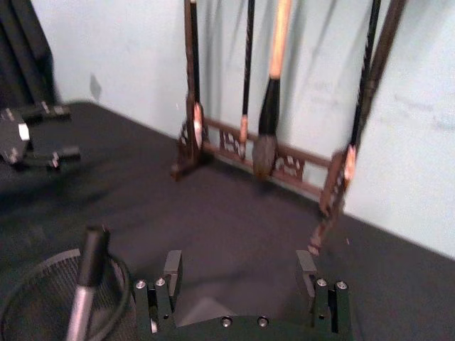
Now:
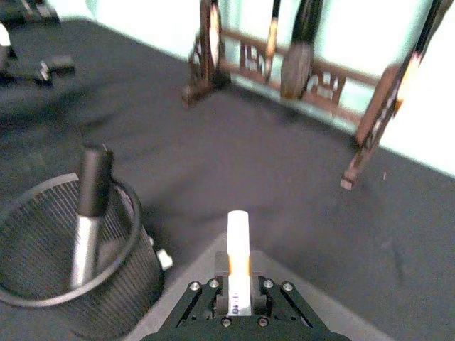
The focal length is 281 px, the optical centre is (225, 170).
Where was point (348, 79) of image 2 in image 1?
[306, 161]
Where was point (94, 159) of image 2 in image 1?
[94, 239]
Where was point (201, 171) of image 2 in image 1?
[185, 241]
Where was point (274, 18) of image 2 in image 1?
[244, 115]
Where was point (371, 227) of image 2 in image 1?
hidden
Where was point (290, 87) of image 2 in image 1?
[260, 167]
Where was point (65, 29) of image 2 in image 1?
[70, 111]
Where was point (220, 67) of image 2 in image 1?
[204, 148]
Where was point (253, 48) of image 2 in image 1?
[230, 135]
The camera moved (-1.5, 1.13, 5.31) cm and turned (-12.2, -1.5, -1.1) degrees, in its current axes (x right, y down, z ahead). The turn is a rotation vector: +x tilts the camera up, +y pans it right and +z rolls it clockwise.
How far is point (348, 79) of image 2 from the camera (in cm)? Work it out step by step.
Same point in image 1: (306, 161)
Lens distortion: small
Corrected for the turn = (306, 161) rotated by (12.2, 1.5, 1.1) degrees = (317, 101)
Parallax in x = 317 - 348 = -31 px
Pixels from centre = 317 - 225 = 92 px
Depth = (focal length · move right - pixels from centre · move ahead) / parallax = (281 · (-1.5) - 92 · 5.31) / (-31) = (-421.5 - 488.52) / (-31) = -910.02 / (-31) = 29.4 cm
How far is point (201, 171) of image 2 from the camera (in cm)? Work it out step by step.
Same point in image 1: (185, 241)
Lens distortion: small
Corrected for the turn = (185, 241) rotated by (12.2, 1.5, 1.1) degrees = (193, 179)
Parallax in x = 193 - 201 = -8 px, too small to triangulate
Depth by eye ≈ 32.8 cm
